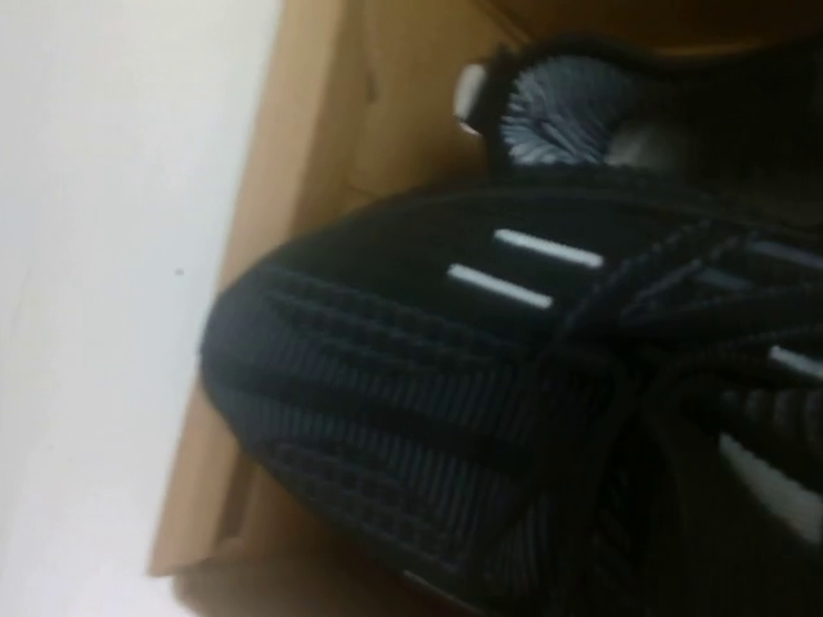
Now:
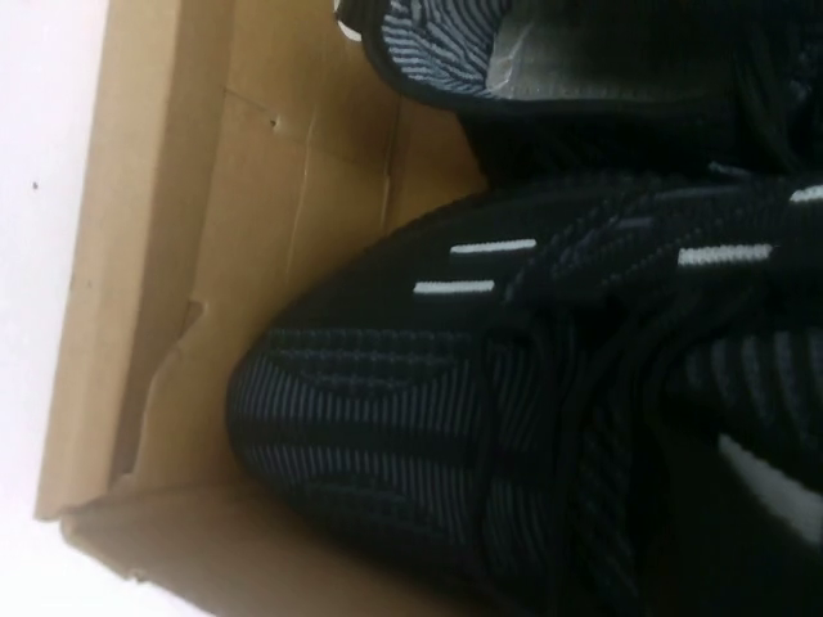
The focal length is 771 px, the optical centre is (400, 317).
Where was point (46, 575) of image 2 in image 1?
out of view
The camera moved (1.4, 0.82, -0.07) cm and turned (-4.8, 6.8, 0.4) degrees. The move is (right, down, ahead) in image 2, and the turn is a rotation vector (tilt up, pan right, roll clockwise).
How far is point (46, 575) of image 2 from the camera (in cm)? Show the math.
In image 1: out of view, so can't triangulate
Depth by eye ≈ 41.6 cm
